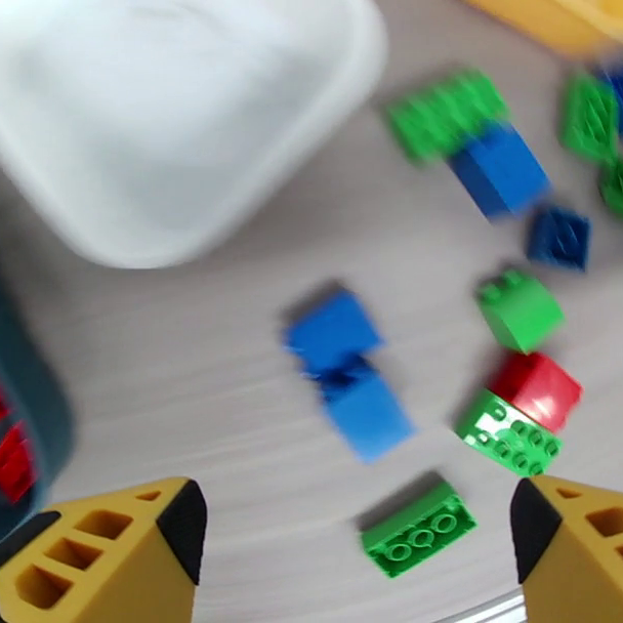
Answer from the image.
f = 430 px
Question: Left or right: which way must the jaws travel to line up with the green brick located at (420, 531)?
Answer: I'd say right.

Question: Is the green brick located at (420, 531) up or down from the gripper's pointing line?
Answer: It's down in the gripper's frame.

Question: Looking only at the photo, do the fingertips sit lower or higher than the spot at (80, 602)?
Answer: In the photo, the fingertips appear higher than the spot at (80, 602).

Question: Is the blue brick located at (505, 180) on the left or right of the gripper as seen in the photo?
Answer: It's right for the blue brick located at (505, 180).

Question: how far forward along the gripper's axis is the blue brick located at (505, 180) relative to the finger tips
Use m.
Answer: Something like 0.149 m.

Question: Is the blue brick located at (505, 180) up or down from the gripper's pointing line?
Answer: Move up.

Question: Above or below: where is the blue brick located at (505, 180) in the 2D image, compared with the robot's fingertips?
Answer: In the 2D image, the blue brick located at (505, 180) is above the robot's fingertips.

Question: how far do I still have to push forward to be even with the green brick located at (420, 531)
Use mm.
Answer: Around 75 mm forward.

